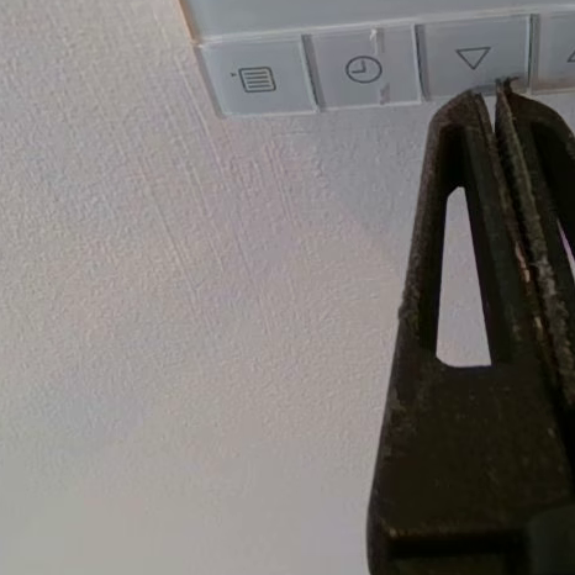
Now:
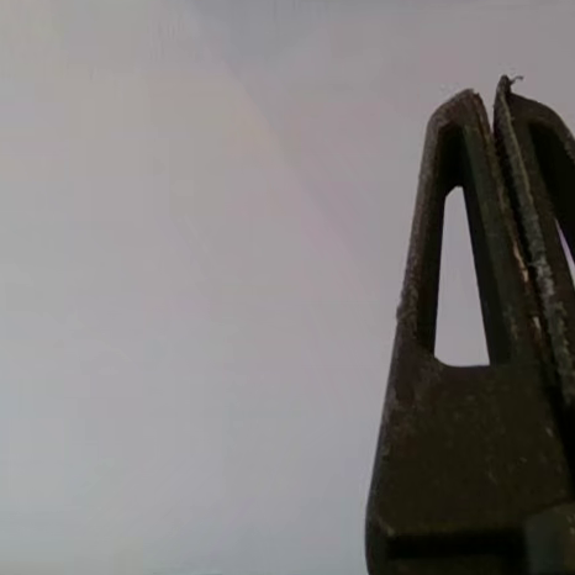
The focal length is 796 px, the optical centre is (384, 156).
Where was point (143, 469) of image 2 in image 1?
out of view
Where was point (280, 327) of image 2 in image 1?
hidden
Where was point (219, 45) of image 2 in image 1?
[355, 192]
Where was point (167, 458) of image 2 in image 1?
out of view
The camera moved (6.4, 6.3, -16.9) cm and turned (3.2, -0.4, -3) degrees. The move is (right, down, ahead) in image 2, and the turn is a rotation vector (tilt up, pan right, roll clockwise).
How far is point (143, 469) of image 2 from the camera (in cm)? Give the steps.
In image 1: out of view, so can't triangulate
Depth by eye: about 56.8 cm
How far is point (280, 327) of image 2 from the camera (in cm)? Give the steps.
In image 1: hidden, so can't triangulate
Depth by eye: about 46.2 cm
